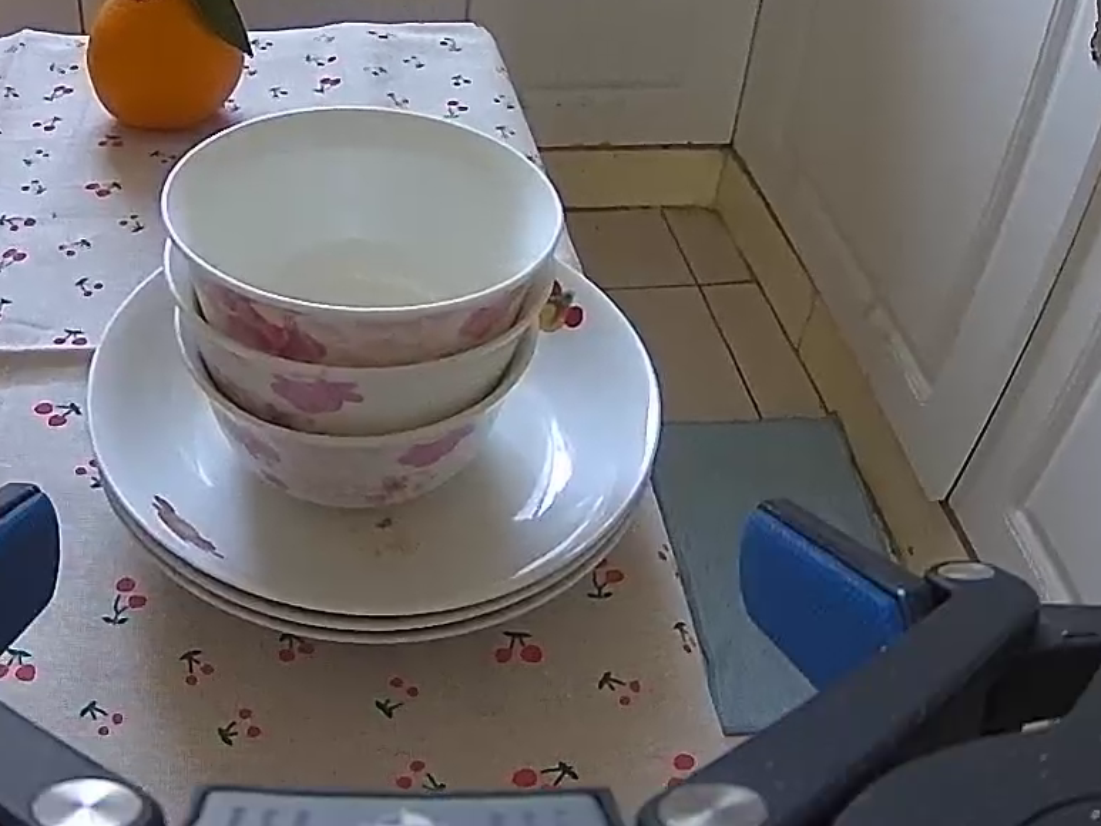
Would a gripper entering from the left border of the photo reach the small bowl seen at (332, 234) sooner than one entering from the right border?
yes
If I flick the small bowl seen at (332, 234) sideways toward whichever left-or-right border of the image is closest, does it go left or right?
left
